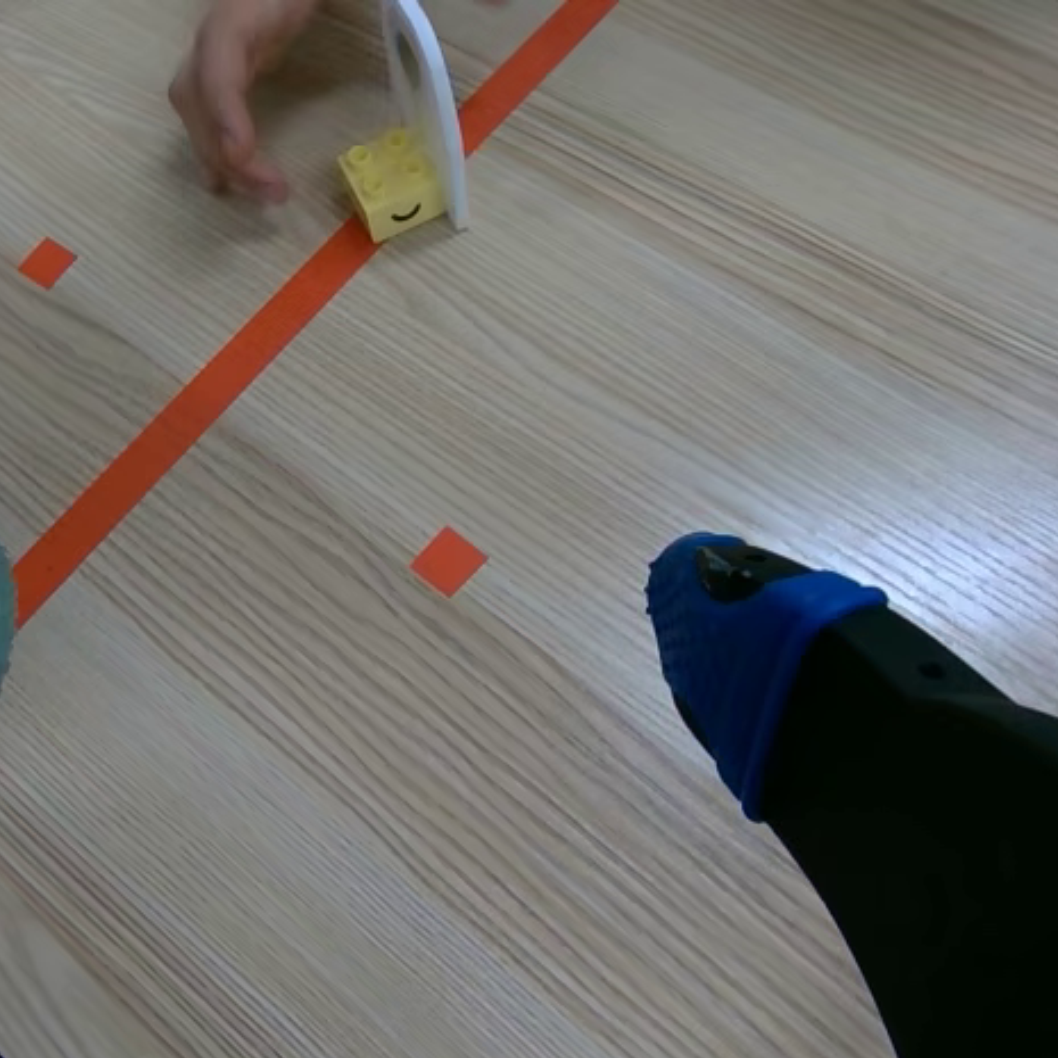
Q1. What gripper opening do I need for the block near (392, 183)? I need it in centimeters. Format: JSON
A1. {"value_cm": 3.3}

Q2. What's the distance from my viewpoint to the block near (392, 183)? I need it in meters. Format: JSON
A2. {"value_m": 0.350}

